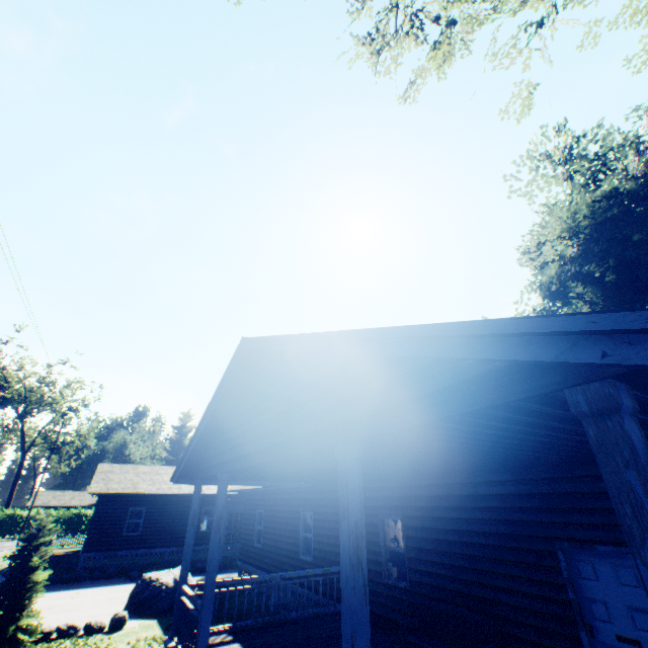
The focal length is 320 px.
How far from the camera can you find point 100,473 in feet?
80.5

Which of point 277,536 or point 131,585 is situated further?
point 131,585

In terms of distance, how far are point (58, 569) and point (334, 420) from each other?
95.6 ft

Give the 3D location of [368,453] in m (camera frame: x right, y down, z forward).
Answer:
(0.61, 1.78, 4.46)

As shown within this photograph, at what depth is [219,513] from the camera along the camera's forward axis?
705 centimetres

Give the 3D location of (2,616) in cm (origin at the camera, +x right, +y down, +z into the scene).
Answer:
(-830, 754, 837)

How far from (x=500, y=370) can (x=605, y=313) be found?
3.41 feet

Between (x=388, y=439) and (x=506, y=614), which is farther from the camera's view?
(x=506, y=614)

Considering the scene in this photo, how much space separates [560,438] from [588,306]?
22981 millimetres

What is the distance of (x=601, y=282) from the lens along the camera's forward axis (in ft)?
63.5

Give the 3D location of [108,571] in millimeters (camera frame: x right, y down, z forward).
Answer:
(-12565, 14457, 18922)

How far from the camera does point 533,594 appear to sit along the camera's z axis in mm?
5949

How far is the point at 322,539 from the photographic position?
1173cm

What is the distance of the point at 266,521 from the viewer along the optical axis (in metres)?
15.9

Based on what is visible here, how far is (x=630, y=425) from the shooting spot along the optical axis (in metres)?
1.69

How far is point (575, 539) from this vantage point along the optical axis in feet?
18.5

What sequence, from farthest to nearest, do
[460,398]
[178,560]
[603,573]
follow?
[178,560], [603,573], [460,398]

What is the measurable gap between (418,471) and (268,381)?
401 cm

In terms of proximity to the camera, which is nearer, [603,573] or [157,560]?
[603,573]

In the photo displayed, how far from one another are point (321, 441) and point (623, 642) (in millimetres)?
5722

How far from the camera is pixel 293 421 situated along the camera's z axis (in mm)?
4926

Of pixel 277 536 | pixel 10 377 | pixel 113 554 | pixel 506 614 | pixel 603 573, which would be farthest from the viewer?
pixel 10 377

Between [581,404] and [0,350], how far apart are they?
67.7 meters
